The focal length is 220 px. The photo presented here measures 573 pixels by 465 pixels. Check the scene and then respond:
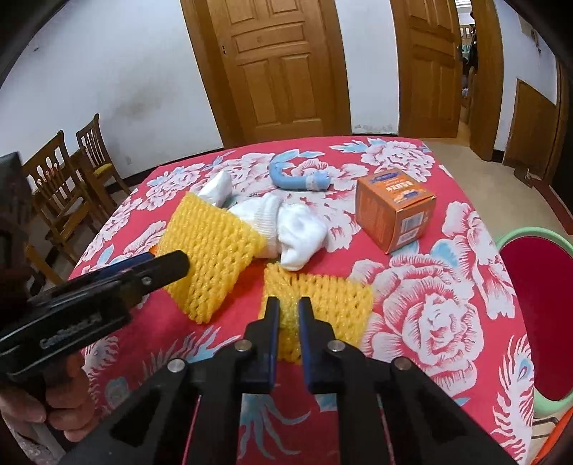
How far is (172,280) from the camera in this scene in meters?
0.13

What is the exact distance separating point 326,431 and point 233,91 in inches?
74.27

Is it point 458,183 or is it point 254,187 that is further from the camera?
point 458,183

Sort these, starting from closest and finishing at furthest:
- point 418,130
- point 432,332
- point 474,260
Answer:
point 432,332, point 474,260, point 418,130

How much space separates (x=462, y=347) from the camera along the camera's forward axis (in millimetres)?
96

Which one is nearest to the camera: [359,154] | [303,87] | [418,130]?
[359,154]

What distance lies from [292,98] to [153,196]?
1517mm

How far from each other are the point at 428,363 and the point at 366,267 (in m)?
0.08

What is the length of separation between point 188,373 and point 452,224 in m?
0.23

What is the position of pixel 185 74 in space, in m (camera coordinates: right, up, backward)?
(-0.720, 1.244, -1.069)

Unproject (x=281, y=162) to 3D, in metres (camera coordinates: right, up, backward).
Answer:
(-0.008, 0.118, -0.287)

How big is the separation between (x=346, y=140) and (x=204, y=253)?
289 mm

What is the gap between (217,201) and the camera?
0.696ft

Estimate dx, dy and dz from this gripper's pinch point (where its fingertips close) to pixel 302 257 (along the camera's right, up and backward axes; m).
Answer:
(0.009, 0.031, -0.012)

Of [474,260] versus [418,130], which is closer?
[474,260]

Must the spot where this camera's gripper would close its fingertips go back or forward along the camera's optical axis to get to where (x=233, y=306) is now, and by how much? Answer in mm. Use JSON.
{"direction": "forward", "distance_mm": 22}

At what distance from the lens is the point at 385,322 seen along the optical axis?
12.3 cm

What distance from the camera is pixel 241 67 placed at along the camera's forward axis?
3.933 ft

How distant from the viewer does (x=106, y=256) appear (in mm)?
228

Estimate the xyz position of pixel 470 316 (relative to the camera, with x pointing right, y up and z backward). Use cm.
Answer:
(12.7, -4.7, -10.8)

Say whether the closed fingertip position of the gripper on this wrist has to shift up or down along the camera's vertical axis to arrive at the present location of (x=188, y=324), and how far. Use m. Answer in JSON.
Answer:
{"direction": "down", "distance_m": 0.020}

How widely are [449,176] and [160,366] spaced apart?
0.36 m

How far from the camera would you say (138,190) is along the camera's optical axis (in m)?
0.35

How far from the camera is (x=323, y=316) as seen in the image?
0.13 m

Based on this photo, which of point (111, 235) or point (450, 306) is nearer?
point (450, 306)

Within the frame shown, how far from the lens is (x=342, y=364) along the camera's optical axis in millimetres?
67

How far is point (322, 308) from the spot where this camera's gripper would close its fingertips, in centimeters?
2.1
